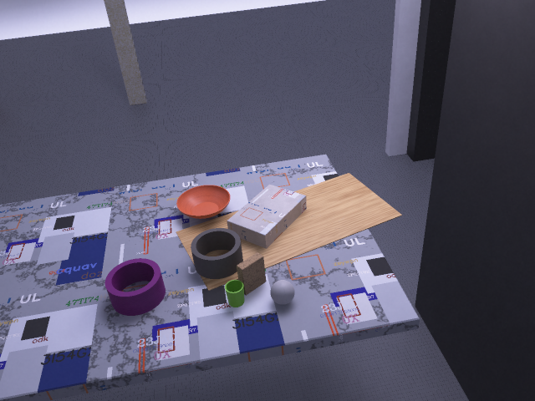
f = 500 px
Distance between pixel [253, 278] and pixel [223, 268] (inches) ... 3
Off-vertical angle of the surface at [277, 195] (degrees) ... 90
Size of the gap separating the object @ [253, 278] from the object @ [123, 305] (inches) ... 5
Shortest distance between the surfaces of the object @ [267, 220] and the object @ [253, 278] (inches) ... 3
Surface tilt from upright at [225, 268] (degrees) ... 0
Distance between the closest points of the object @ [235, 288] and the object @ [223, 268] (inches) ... 2
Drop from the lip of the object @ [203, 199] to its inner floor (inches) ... 1
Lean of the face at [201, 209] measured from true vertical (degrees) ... 90
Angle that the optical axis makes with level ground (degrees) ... 35
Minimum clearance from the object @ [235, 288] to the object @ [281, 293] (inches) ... 2
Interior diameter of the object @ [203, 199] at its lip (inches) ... 5
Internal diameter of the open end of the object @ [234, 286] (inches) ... 1
